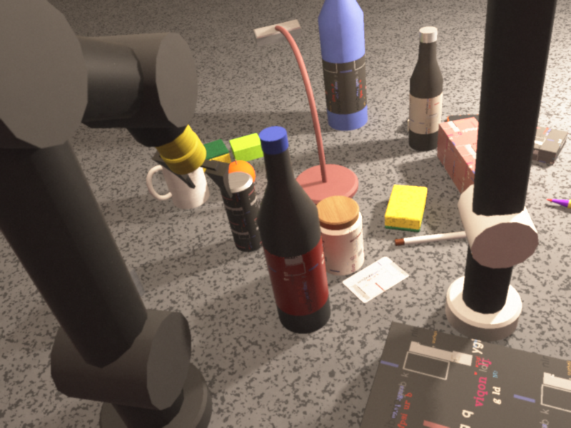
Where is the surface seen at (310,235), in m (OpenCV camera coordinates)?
(0.029, 0.025, 0.607)

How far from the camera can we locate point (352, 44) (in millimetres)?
991

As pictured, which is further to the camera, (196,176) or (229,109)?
(229,109)

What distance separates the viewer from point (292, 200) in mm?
585

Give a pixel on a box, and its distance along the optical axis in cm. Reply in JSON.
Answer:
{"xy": [246, 148], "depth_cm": 105.1}

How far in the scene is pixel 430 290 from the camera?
2.427 ft

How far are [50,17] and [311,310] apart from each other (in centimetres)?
46.7

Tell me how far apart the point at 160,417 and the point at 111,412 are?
7.7 cm

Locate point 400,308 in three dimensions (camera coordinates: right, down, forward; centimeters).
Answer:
(16.3, 13.4, 72.2)

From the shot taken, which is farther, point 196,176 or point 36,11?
point 196,176

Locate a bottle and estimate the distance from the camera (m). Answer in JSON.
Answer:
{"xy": [292, 241], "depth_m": 0.600}

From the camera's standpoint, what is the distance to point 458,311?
66.2 centimetres

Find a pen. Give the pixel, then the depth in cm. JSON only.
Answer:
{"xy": [430, 238], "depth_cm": 80.8}

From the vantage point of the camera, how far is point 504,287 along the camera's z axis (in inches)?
24.61

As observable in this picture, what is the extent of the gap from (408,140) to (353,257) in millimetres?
387

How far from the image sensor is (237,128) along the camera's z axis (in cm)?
118.5

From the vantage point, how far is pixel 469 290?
2.121 feet

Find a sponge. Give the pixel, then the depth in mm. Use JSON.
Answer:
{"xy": [405, 208], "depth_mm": 841}

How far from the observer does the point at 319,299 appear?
68.1cm

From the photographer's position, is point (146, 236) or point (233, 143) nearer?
point (146, 236)

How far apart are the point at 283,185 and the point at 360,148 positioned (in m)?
0.509
